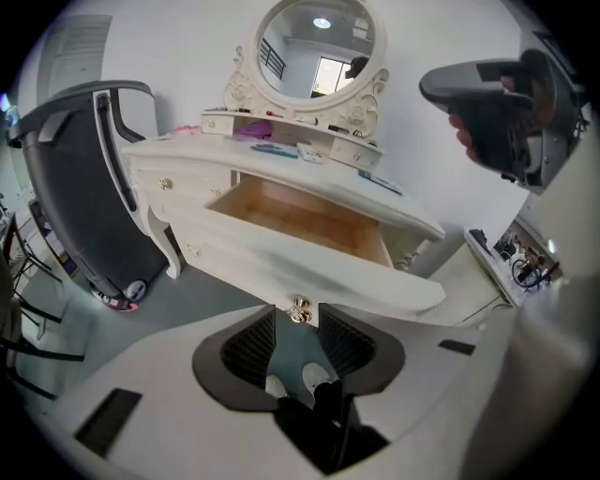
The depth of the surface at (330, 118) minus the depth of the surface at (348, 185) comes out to 193mm.
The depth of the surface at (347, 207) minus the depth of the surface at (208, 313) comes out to -400mm.
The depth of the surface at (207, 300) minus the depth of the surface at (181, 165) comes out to 430mm.
